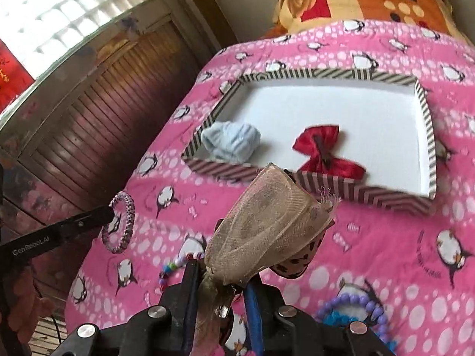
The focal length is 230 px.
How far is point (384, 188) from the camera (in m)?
0.172
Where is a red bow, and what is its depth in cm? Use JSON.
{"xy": [322, 153], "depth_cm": 24.5}
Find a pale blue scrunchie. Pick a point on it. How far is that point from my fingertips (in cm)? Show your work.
Where the fingertips would meet: pixel (217, 271), depth ≈ 12.9 cm
Pale blue scrunchie: pixel (231, 141), depth ≈ 30.5 cm
Forward = object depth - fingertip depth = 30.5 - 12.9 = 17.6 cm
Right of the fingertips ≈ 2.0 cm
Down from the fingertips ≈ -12.4 cm
Distance = √(forward² + right² + down²) = √(17.6² + 2.0² + (-12.4)²) = 21.6 cm
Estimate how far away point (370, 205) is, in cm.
20.5
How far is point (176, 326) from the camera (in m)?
0.073
